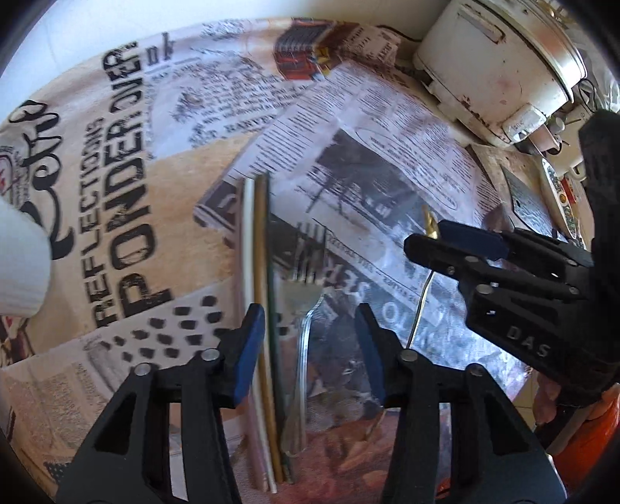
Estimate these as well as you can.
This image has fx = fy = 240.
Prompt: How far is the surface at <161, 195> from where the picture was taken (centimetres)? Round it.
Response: Around 15 centimetres.

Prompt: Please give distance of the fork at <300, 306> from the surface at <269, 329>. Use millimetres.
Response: That's roughly 26 millimetres.

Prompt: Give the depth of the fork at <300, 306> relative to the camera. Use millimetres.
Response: Somewhere near 154 millimetres.

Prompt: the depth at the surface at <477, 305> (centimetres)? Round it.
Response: 7 centimetres, roughly.

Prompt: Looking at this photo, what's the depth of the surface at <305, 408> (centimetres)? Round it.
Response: Roughly 13 centimetres.

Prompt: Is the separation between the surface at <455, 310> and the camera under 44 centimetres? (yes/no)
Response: yes

